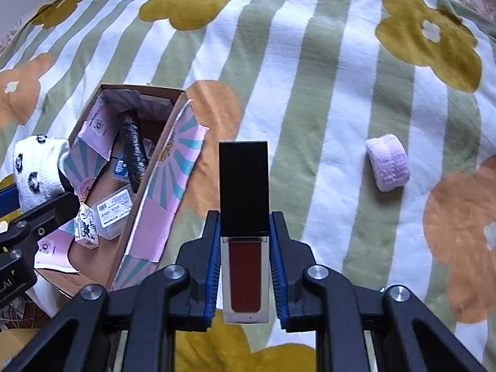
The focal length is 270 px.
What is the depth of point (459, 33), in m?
0.406
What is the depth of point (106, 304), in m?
0.065
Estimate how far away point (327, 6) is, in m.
0.491
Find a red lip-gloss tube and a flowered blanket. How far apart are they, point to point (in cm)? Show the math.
Red lip-gloss tube: at (243, 160), depth ≈ 11.4 cm
Flowered blanket: at (314, 54), depth ≈ 45.4 cm
Gap across the image ≈ 21.7 cm
Depth gap = 45.4 - 11.4 = 34.0 cm
Straight-line distance = √(gap across the image² + depth gap²) = √(21.7² + 34.0²) = 40.3 cm
